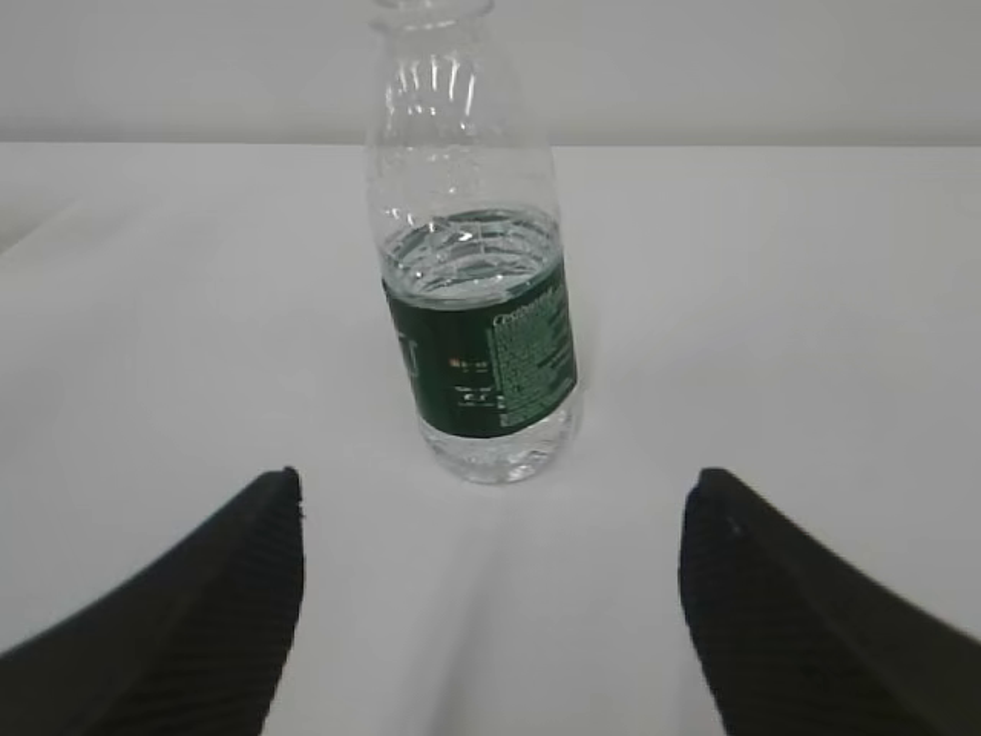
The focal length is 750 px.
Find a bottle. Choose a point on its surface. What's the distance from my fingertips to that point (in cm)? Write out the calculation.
Where the fingertips would meet: at (486, 498), depth ≈ 12.1 cm
Bottle: at (462, 180), depth ≈ 22.0 cm
Forward = object depth − fingertip depth = 22.0 − 12.1 = 9.9 cm
Right of the fingertips ≈ -0.8 cm
Down from the fingertips ≈ -7.2 cm
Total distance = √(forward² + right² + down²) = √(9.9² + (-0.8)² + (-7.2)²) = 12.3 cm
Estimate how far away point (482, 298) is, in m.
0.224
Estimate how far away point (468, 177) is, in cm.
22.0
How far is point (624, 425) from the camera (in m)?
0.288
